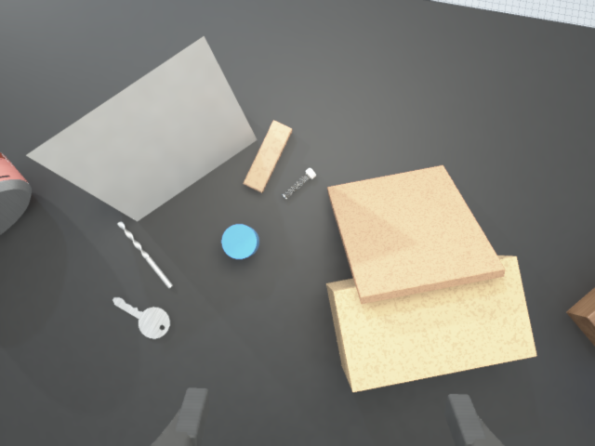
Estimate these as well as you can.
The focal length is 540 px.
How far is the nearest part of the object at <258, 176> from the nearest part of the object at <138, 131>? 0.6 centimeters
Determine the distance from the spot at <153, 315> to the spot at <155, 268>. 3.5 centimeters
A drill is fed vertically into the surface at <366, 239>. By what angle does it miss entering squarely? 46°
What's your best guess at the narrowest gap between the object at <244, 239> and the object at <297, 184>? 3.3 centimeters
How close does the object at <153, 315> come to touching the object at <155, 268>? 1.6 centimeters
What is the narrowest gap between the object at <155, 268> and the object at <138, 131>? 0.8 centimeters
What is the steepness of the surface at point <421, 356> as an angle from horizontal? 0°
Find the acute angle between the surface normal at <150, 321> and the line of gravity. 0°
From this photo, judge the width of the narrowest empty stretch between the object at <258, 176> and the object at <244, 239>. 2.7 centimeters
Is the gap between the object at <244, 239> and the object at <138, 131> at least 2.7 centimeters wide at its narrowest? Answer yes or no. yes
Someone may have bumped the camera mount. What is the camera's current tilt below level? 88°
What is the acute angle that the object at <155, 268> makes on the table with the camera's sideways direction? 51°
